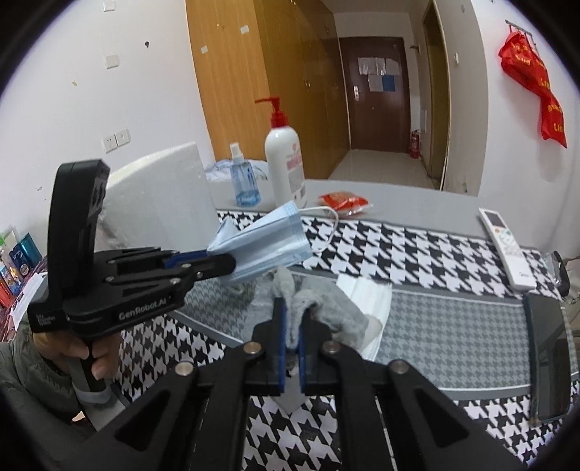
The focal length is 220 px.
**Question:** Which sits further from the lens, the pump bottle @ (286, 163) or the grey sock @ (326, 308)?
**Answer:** pump bottle

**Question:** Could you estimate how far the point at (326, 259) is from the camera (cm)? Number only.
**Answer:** 27.6

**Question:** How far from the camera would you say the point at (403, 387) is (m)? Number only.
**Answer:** 0.054

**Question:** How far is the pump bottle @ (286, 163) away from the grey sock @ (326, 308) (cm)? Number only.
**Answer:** 26.1

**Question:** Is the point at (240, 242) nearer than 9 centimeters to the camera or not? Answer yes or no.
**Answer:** no

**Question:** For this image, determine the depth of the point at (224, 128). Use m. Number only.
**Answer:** 1.417

